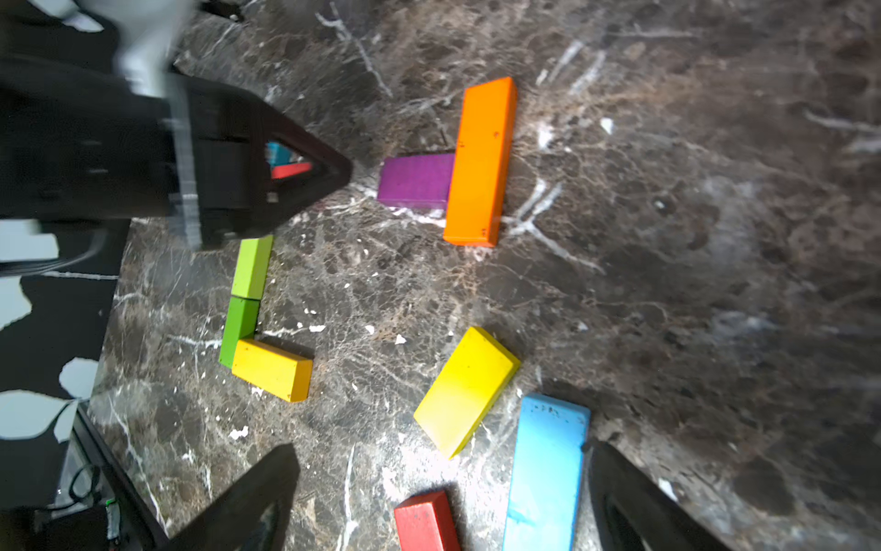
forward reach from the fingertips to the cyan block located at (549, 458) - 28 mm.
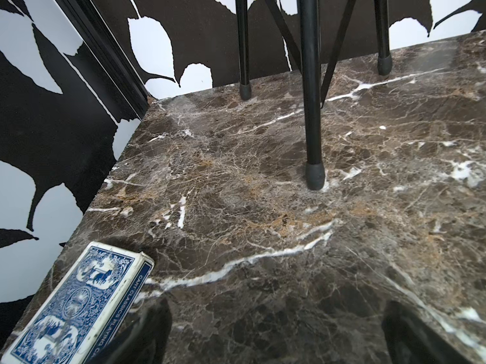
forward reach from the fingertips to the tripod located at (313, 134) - 116 mm.
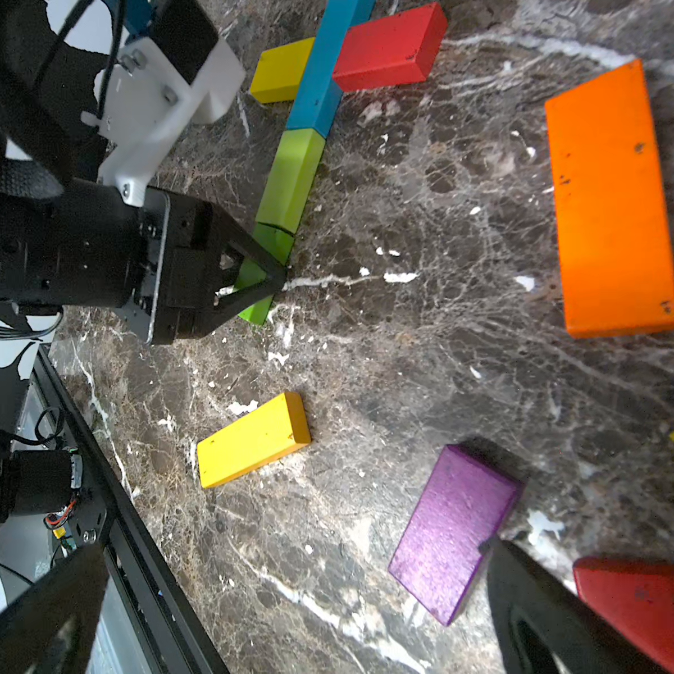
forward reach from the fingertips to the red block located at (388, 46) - 193 mm.
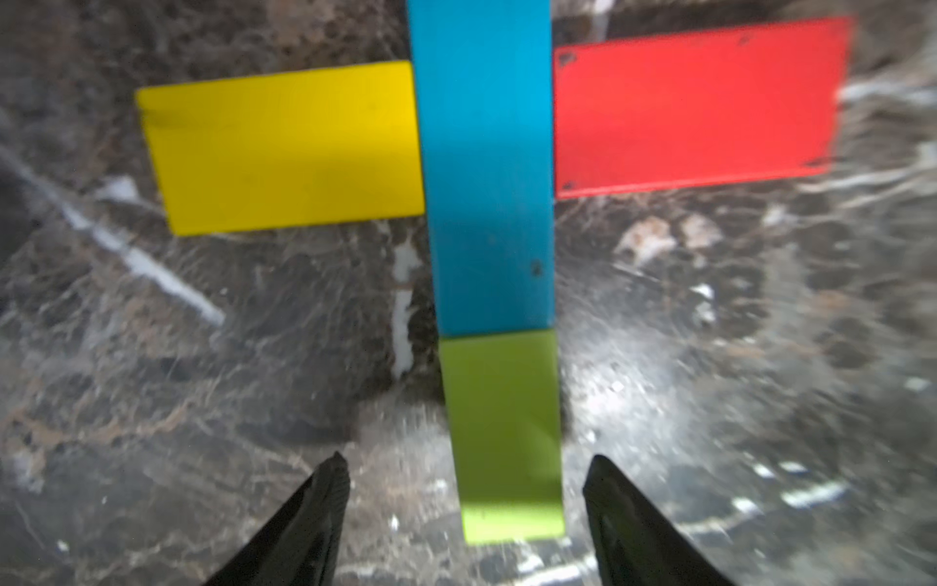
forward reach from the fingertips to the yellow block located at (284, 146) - 16 mm.
